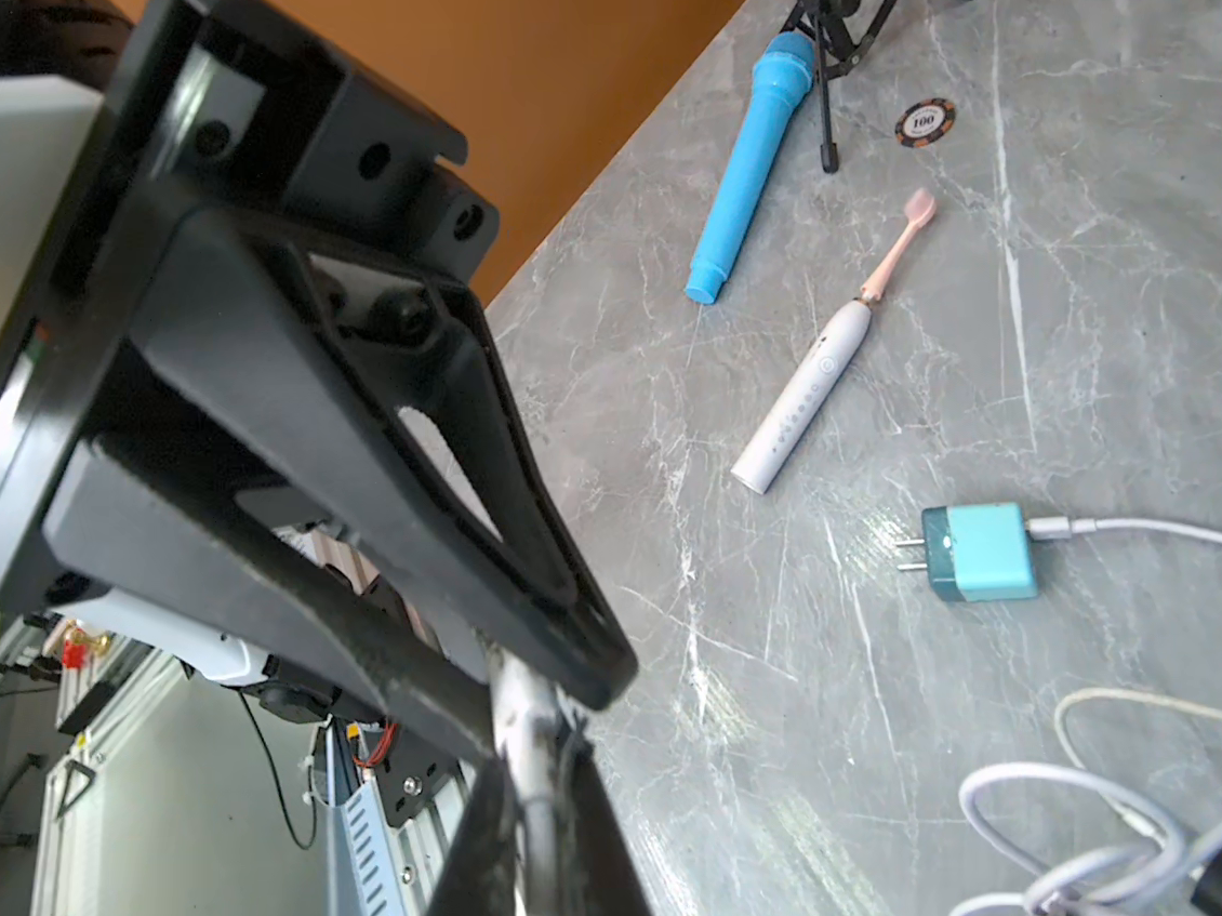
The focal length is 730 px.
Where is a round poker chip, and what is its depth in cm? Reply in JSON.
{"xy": [930, 117], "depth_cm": 53.0}
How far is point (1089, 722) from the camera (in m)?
0.325
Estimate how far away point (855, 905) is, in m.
0.347
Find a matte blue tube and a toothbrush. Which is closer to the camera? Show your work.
Matte blue tube: pixel (786, 67), depth ≈ 59.4 cm
Toothbrush: pixel (765, 455), depth ≈ 46.7 cm
Compare the depths: 46.7 < 59.4
Answer: toothbrush
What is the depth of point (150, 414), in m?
0.110
